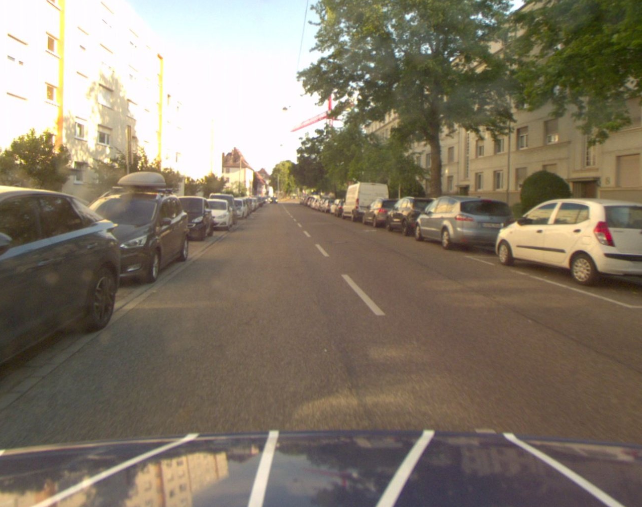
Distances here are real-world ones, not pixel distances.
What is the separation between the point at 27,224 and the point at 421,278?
7128 millimetres

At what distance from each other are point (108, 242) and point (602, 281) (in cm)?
784

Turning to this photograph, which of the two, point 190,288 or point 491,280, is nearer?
point 190,288

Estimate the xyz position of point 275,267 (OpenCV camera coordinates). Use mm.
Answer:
(-1116, 286, 10739)

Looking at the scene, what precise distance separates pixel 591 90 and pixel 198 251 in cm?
1181

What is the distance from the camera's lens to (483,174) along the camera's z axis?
41.5m

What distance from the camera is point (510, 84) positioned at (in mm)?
27700

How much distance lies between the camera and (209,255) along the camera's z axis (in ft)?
43.4

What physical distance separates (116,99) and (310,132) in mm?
47970

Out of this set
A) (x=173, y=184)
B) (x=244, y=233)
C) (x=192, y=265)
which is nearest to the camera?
(x=192, y=265)

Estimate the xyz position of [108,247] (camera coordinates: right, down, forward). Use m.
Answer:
(-2.70, -0.07, 5.55)

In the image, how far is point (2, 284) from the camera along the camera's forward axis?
133 inches

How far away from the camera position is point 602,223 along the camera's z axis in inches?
326

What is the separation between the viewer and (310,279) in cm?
919

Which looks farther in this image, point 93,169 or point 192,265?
point 93,169

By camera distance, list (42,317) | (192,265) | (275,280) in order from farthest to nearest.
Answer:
(192,265) > (275,280) > (42,317)

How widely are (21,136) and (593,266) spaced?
23443 mm

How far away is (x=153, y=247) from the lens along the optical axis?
792cm

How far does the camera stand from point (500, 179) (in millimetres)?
39606

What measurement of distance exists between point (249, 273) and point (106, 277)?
4662 millimetres

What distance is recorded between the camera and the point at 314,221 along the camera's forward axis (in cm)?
2740

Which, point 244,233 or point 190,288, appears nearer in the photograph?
point 190,288

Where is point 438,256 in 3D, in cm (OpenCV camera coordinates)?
(305, 2, 1278)
